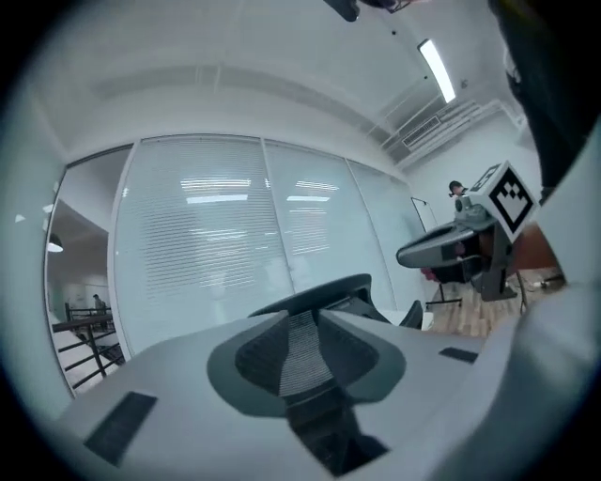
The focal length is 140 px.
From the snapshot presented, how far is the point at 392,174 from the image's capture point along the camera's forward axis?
229.0 cm

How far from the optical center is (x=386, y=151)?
101.59 inches

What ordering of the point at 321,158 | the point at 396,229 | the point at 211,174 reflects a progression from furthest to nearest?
the point at 396,229 > the point at 321,158 > the point at 211,174

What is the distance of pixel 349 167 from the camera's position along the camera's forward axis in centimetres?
159.4

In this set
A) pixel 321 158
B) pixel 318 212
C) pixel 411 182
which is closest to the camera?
pixel 318 212

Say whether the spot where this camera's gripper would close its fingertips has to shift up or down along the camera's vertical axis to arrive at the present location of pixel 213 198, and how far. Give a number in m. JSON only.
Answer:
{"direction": "up", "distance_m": 0.315}

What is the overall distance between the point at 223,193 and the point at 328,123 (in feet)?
6.326

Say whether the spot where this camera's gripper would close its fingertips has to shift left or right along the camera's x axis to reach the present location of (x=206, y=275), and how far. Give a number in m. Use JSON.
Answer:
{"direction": "left", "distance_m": 0.510}

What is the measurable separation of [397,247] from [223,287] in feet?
6.224

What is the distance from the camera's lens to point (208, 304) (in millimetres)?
627

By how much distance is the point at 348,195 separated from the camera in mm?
1410

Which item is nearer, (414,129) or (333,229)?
(333,229)

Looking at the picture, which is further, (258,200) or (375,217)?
(375,217)

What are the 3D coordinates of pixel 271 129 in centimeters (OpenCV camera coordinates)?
(-28.5, -111.0, 118.7)

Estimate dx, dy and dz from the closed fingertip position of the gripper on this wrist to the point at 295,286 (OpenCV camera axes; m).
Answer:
(-0.041, 0.241, 0.771)

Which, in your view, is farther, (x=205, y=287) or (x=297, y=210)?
(x=297, y=210)

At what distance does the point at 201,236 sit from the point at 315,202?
2.866 ft

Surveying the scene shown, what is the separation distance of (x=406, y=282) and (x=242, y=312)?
1.856m

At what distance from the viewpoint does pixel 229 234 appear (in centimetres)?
78.4

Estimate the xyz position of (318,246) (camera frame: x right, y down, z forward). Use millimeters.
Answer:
(137, 48, 1053)

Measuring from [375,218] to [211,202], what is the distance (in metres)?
1.598

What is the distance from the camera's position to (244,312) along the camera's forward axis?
0.696 meters

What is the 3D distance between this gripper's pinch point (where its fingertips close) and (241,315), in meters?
0.751

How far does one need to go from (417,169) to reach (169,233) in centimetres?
398.8

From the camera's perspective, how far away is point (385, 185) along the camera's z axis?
6.374 feet

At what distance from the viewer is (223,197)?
82.4 cm

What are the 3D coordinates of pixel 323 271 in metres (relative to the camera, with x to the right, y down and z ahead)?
(0.167, 0.225, 1.009)
